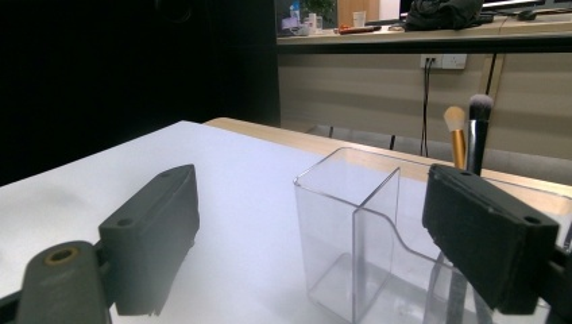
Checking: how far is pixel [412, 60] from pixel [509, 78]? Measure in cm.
Just about 38.0 cm.
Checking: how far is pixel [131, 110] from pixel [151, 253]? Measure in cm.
Just about 148.5 cm.
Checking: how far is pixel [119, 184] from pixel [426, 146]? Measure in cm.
Just about 143.1 cm.
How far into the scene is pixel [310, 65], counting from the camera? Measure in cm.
About 166.6 cm from the camera.
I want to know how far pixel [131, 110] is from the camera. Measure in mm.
Roughly 1357 mm from the viewpoint.
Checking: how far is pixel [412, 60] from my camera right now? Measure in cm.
Estimated at 132.4 cm.
